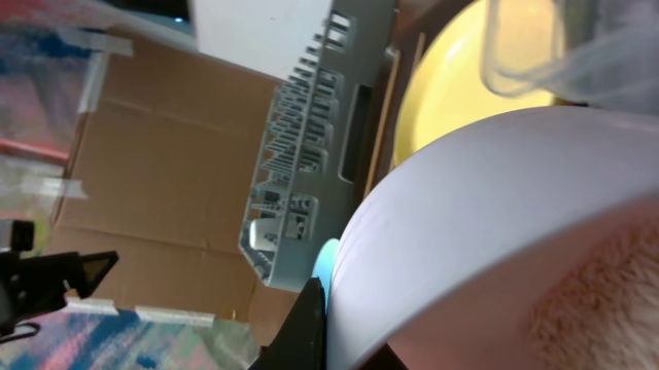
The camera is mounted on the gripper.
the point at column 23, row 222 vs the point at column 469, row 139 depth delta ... 0.36 m
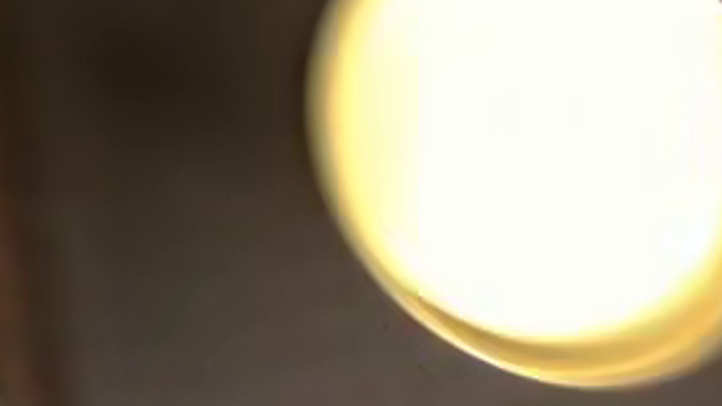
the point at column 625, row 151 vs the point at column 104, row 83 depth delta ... 0.05 m
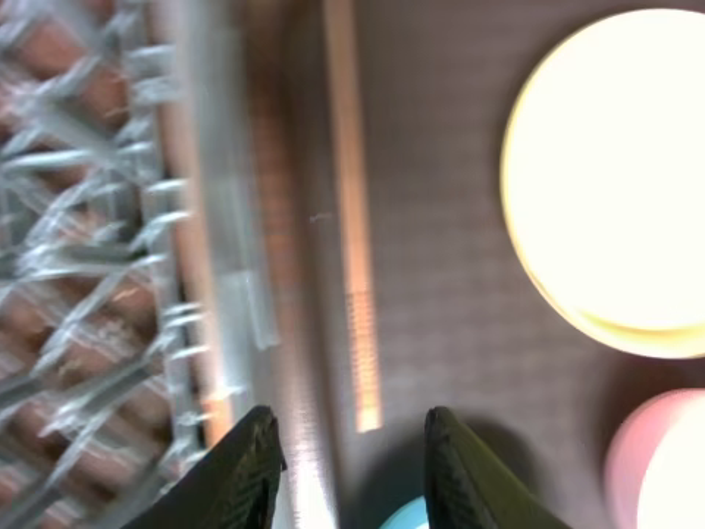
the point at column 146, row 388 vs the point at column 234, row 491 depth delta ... 0.16 m
